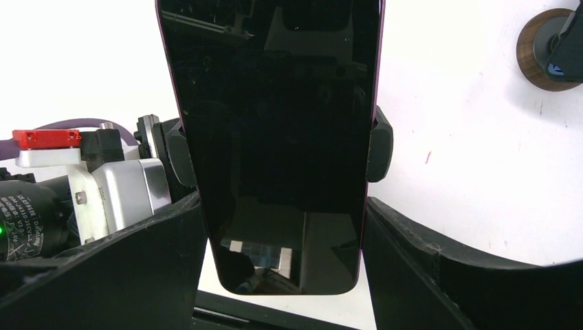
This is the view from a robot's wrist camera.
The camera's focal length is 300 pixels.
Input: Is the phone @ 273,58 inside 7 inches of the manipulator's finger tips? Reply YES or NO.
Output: YES.
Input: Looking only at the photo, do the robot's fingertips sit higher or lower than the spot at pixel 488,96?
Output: Lower.
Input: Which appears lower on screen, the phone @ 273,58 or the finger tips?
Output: The finger tips.
